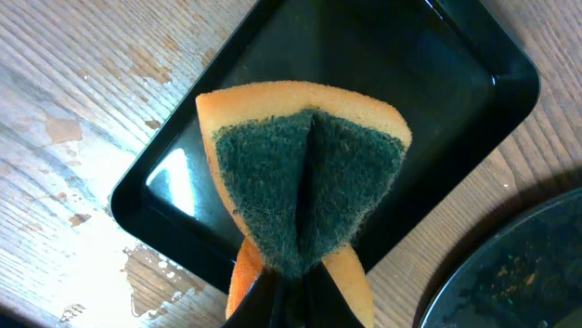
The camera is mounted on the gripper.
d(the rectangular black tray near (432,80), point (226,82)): 160 mm
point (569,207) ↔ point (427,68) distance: 189 mm
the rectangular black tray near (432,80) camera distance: 236 mm
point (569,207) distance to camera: 268 mm
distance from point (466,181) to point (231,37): 230 mm
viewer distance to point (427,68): 233 mm
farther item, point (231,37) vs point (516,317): point (516,317)
